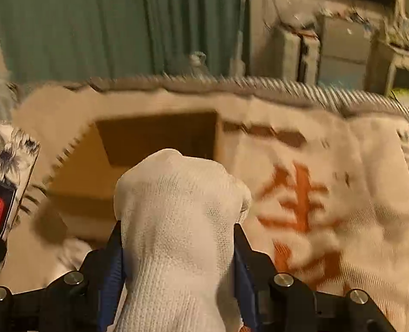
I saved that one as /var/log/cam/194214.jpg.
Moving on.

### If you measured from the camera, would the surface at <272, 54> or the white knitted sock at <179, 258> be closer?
the white knitted sock at <179, 258>

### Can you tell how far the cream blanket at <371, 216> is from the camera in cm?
31.7 cm

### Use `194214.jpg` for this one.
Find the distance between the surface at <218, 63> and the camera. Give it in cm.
223.8 cm

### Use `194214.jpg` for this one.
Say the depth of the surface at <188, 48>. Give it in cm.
220.4 cm

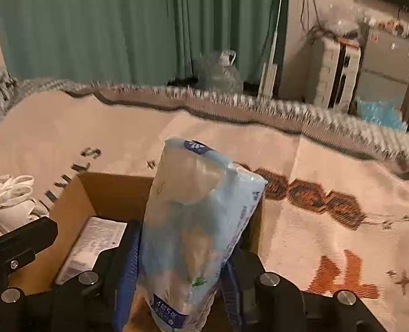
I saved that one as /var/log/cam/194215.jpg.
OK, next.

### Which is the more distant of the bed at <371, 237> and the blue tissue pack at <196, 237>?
the bed

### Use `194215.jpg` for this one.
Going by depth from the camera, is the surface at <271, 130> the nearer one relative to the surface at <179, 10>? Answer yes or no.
yes

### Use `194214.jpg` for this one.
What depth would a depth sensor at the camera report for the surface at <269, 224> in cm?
37.5 cm

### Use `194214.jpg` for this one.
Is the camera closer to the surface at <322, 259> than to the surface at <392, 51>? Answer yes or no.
yes

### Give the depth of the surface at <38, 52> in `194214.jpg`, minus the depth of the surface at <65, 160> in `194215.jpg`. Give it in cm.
55.4 cm

